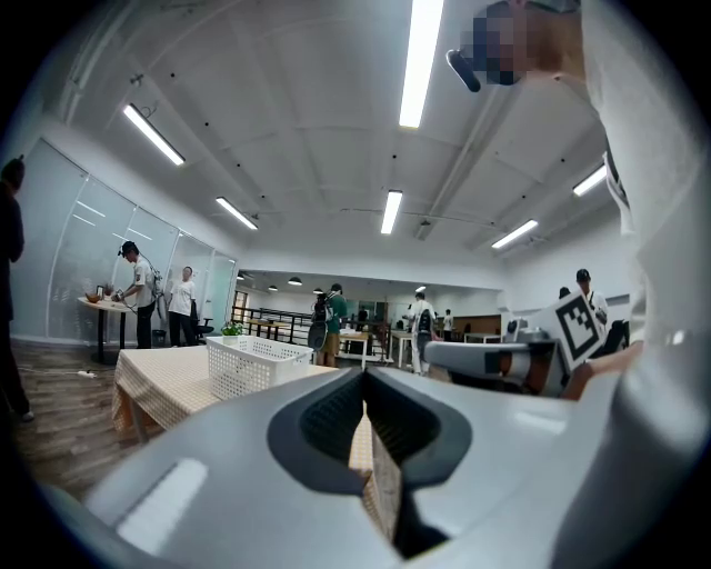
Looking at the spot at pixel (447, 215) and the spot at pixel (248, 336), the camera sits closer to the spot at pixel (248, 336).
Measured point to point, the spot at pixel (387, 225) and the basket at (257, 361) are 3.0 meters apart.
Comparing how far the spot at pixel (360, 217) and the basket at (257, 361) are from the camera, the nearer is the basket at (257, 361).
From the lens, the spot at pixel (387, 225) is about 2.9 meters away.
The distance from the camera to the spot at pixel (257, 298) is 5.6 meters.
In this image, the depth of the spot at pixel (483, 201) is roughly 2.7 meters.
